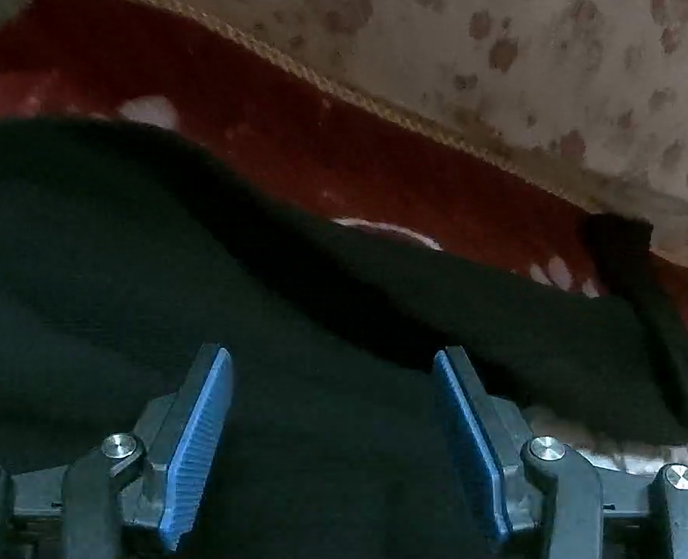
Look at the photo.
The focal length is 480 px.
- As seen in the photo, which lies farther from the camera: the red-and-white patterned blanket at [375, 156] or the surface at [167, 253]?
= red-and-white patterned blanket at [375, 156]
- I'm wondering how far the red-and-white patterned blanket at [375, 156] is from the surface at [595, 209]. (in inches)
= 8.4
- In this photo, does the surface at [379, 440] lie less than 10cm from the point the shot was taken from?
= No
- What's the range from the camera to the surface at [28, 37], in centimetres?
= 17.4
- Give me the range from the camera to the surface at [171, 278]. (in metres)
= 0.164
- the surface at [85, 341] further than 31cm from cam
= No
